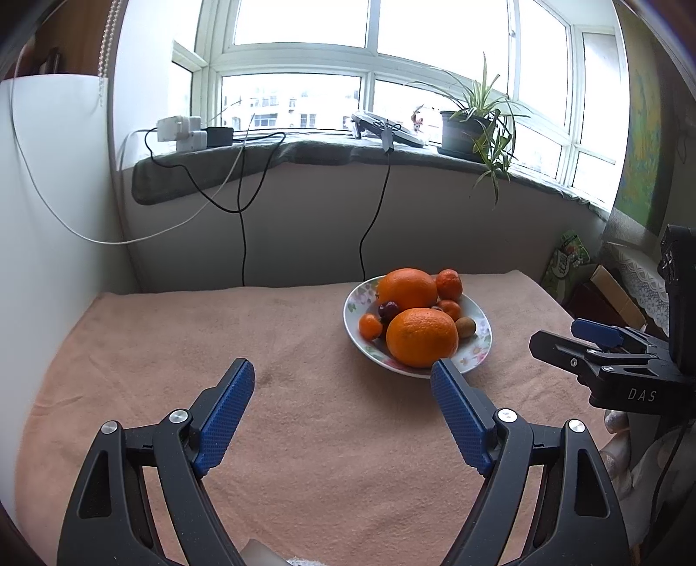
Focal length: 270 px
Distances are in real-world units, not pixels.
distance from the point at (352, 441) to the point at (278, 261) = 383 mm
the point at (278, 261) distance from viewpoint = 511 mm
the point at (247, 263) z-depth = 497 mm
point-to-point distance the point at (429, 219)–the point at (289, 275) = 315 mm
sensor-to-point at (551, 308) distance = 381 mm
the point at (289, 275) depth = 533 mm
